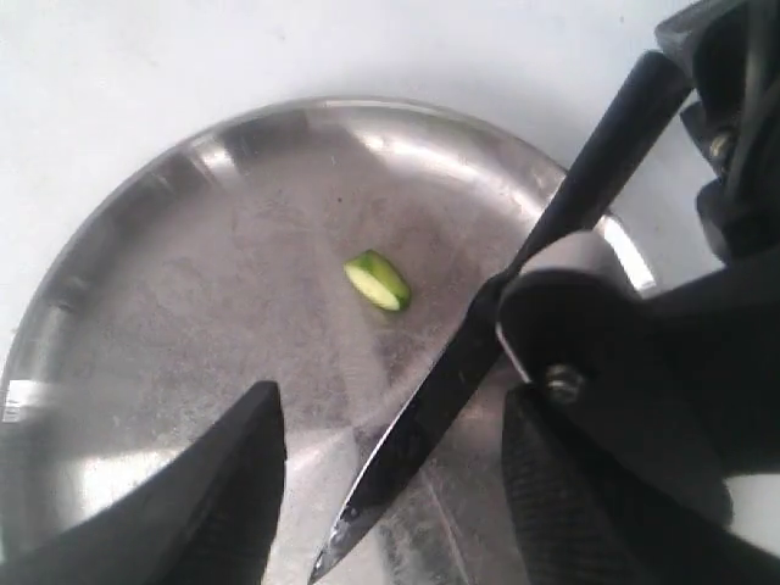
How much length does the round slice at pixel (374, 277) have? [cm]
2.7 centimeters
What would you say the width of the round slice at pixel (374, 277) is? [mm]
15 millimeters
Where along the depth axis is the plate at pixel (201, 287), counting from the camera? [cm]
23.7 centimeters
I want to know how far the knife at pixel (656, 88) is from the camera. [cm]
20.7 centimeters
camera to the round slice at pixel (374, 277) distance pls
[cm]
21.8 centimeters
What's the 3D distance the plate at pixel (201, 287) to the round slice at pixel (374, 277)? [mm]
71 millimeters
